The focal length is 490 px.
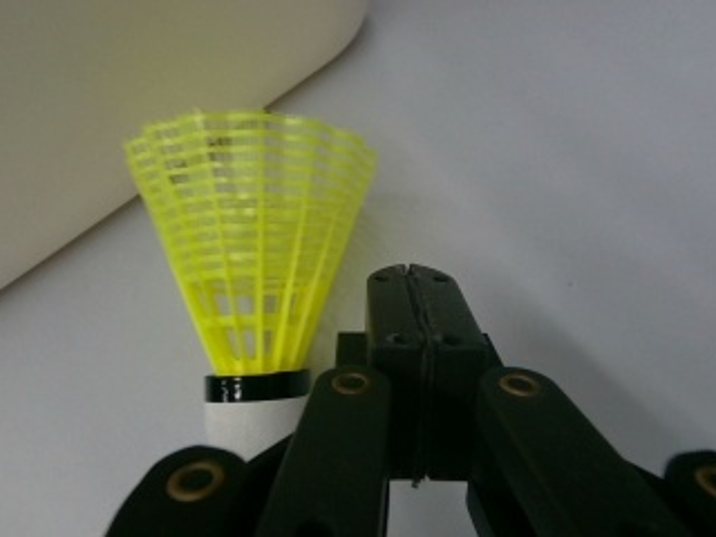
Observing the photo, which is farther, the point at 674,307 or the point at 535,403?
the point at 674,307

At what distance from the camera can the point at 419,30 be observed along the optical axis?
186 mm

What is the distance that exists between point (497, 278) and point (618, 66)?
86 millimetres

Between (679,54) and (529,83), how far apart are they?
0.154 feet

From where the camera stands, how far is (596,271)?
0.437 ft

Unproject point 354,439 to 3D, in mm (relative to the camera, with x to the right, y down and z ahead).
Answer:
(0, 21, 60)

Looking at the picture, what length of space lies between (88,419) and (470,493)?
126 millimetres

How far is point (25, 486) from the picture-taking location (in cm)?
14.6

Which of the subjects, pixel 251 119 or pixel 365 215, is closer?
pixel 251 119

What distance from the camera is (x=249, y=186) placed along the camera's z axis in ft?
0.370

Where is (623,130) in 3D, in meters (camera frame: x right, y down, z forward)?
(0.082, -0.042, 0.149)

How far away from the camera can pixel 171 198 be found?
0.114 meters

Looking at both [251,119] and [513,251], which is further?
[513,251]

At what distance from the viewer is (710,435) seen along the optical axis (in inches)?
4.39

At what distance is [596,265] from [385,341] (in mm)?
83

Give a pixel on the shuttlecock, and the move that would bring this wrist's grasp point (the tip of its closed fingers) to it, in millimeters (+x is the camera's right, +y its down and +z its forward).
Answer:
(247, 256), offset (-35, -9, 3)

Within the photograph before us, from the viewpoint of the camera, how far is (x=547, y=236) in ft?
0.461

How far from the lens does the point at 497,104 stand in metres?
0.164
